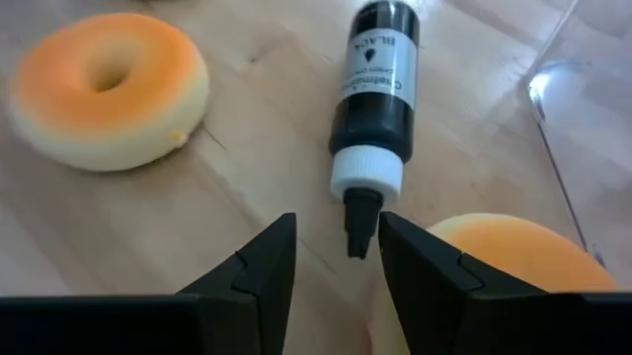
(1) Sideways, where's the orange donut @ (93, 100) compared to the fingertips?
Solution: 0.103 metres left.
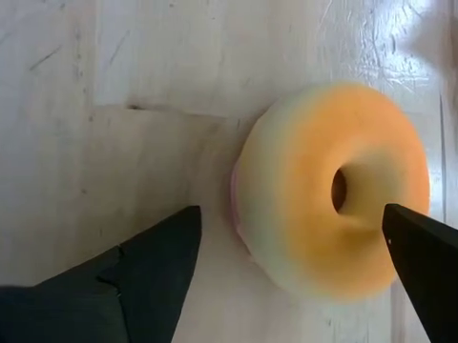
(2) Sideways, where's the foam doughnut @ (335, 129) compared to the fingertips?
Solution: 0.011 metres right.
